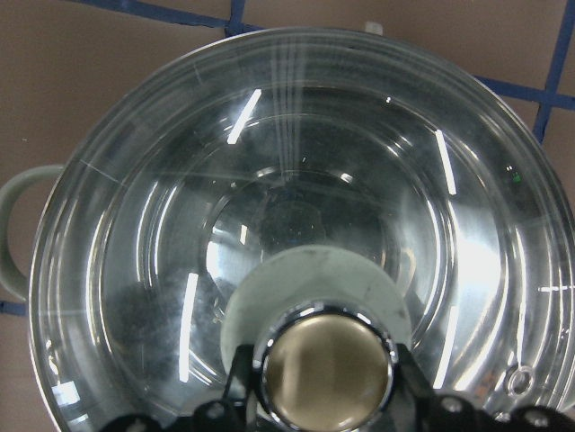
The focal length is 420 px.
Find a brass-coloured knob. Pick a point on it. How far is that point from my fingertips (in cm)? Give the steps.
Where the fingertips would meet: at (321, 369), depth ≈ 16.0 cm
Brass-coloured knob: at (325, 369), depth ≈ 13.7 cm
Ahead = object depth - fingertip depth = 13.7 - 16.0 = -2.3 cm
Right of the fingertips ≈ 0.0 cm
Down from the fingertips ≈ -0.9 cm
Straight-line distance = √(ahead² + right² + down²) = √((-2.3)² + 0.0² + (-0.9)²) = 2.5 cm
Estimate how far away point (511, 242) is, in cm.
20.3
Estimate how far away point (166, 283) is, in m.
0.246
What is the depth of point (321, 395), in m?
0.137
